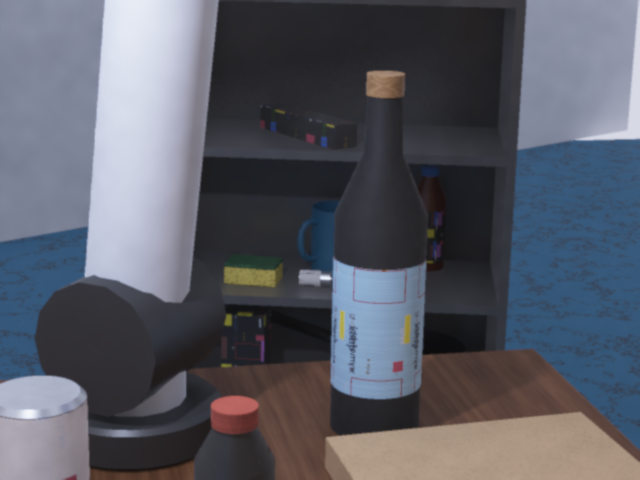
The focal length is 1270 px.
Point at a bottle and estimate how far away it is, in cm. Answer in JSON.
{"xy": [378, 278], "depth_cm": 101.2}
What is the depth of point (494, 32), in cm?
209.1
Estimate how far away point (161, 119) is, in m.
0.937
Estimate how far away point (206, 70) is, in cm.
95.3
